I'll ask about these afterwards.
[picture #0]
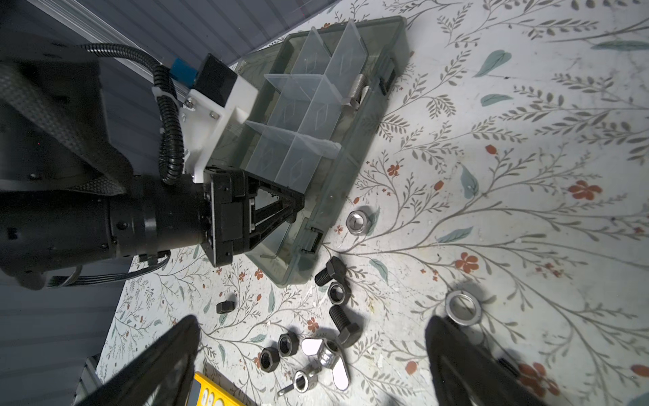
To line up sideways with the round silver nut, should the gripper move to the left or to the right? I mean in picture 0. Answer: Right.
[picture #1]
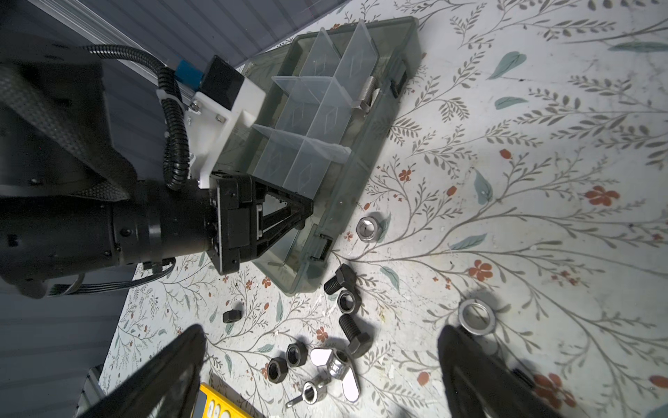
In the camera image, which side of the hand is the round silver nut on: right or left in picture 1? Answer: Right.
